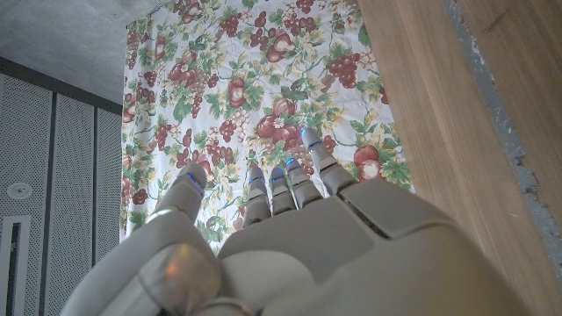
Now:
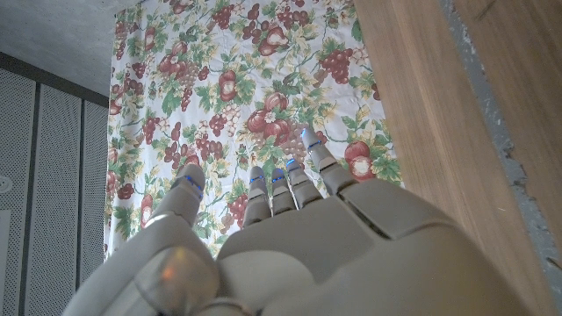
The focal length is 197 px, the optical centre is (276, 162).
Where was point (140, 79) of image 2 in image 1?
[151, 87]
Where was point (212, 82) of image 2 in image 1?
[222, 90]
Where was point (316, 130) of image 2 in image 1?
[325, 134]
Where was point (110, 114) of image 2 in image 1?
[123, 122]
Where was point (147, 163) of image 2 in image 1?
[159, 169]
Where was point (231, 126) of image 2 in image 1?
[241, 132]
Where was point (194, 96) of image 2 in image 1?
[204, 103]
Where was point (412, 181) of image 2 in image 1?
[422, 184]
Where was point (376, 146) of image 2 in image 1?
[385, 149]
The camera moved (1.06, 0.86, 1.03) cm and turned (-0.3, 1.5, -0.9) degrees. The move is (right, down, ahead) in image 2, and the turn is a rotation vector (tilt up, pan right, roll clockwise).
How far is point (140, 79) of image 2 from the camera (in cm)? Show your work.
In image 1: (151, 87)
Lens distortion: small, but non-square pixels can throw off triangulation
Depth ≈ 70.4 cm
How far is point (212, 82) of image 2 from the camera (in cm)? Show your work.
In image 1: (222, 90)
Lens distortion: small, but non-square pixels can throw off triangulation
Depth ≈ 60.2 cm
